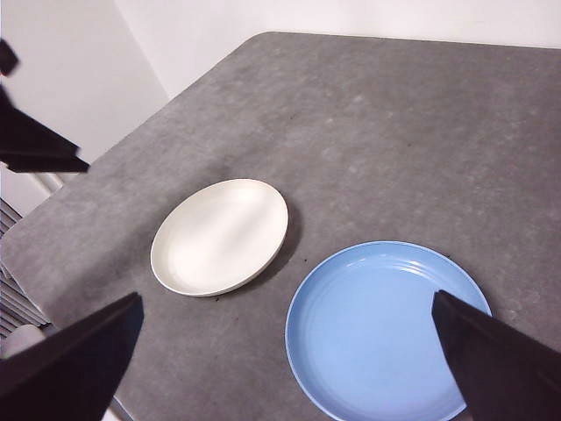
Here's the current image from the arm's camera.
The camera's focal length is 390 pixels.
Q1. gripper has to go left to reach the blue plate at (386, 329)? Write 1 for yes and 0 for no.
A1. 0

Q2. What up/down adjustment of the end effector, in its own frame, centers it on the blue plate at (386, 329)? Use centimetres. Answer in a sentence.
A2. Shift 19.0 cm down.

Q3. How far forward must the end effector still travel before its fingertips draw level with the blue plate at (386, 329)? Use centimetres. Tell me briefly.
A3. Roughly 23.0 cm.

